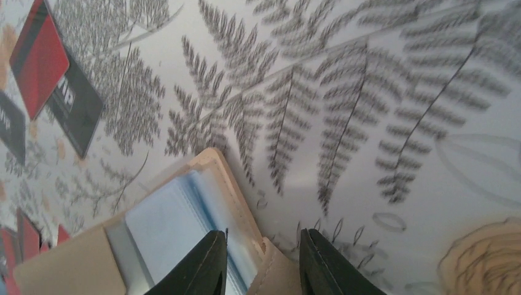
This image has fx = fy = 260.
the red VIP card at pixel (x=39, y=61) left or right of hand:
Left
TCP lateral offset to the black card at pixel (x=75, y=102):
125 millimeters to the left
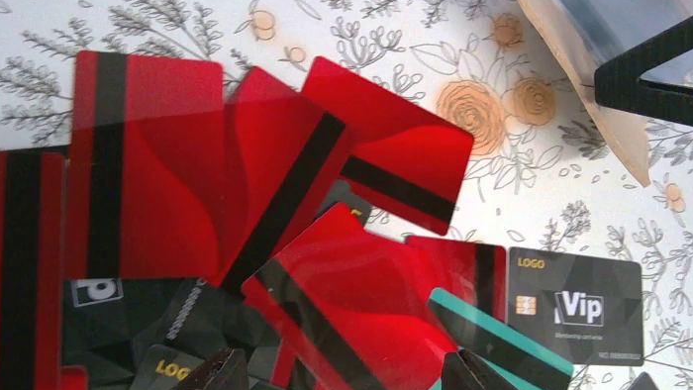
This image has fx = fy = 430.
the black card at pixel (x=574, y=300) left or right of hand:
Right
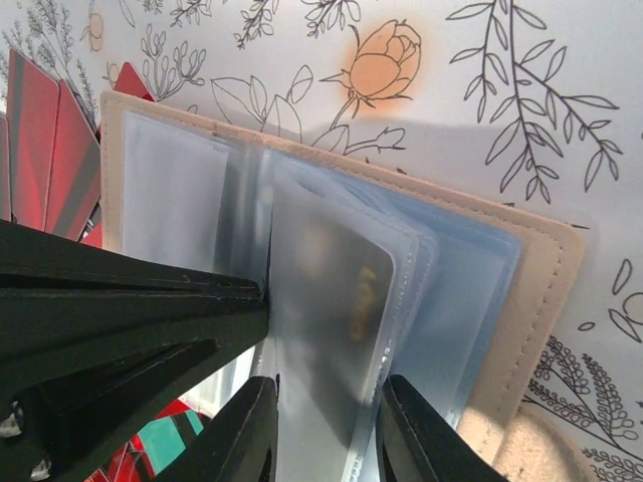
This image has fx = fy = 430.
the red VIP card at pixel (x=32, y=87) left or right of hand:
Left
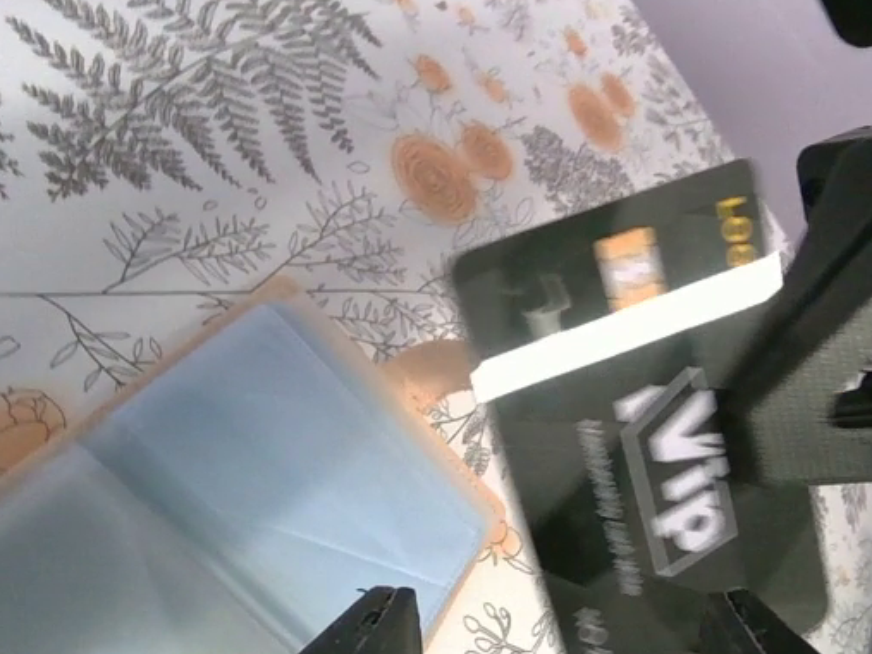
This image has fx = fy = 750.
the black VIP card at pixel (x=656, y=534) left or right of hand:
Right
